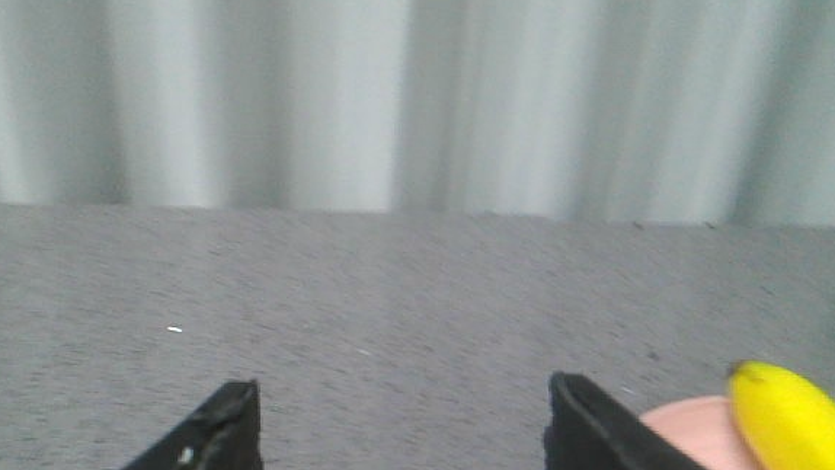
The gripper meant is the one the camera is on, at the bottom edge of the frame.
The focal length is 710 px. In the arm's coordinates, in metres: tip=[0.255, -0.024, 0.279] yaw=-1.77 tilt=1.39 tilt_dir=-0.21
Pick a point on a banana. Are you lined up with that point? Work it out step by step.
Banana: pixel (812, 447)
Where the gripper would land if lowered vertically: below the picture
Gap right in the picture ≈ 0.194 m
Gap up in the picture ≈ 0.143 m
Picture right, in the arm's axes = (cos(yaw), sin(yaw)) = (cos(-1.77), sin(-1.77)) = (-0.198, -0.980)
Picture up, in the arm's axes = (-sin(yaw), cos(yaw)) = (0.980, -0.198)
Move = gap right × picture right + gap up × picture up = 0.194 × (-0.198, -0.980) + 0.143 × (0.980, -0.198) = (0.102, -0.218) m
New position = tip + move = (0.255, -0.024) + (0.102, -0.218) = (0.357, -0.242) m
Distance to move = √(0.102² + (-0.218)²) = 0.241 m
Lined up (within 0.02 m)? 0.241 ≥ 0.02, so no
